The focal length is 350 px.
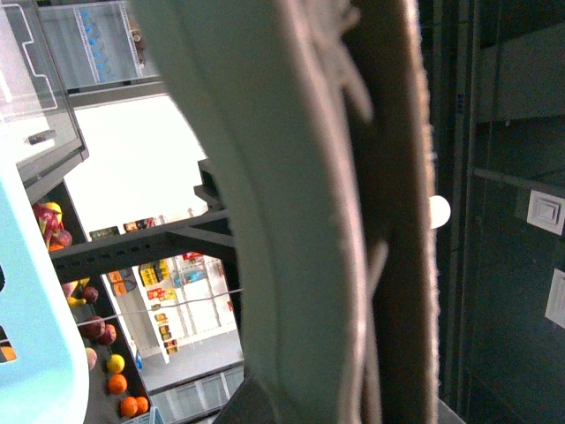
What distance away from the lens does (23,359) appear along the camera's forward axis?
196 millimetres

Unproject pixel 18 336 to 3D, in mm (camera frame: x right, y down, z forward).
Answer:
(-147, 68, 194)

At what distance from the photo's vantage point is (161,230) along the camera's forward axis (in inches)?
25.50

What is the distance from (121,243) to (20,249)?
463mm

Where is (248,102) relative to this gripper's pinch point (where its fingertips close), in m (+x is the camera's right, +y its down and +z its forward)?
(-0.013, -0.036, -0.056)

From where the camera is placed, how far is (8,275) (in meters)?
0.19

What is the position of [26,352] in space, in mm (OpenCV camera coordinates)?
(-144, 77, 196)

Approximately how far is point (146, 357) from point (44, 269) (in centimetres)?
17.1

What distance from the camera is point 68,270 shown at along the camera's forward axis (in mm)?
615

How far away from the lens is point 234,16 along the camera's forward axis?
4.3 cm

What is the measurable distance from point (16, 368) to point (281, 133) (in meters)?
0.23

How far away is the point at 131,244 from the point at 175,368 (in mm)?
611

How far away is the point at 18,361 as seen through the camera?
0.643 feet

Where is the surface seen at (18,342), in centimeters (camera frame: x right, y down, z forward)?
(-14.7, 7.1, 19.4)

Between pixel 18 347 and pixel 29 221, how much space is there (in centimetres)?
7.1

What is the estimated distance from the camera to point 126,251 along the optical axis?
25.04 inches

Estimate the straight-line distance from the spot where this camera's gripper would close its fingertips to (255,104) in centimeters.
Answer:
6.8

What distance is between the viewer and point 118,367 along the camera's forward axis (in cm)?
6.6

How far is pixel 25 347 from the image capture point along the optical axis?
0.20m
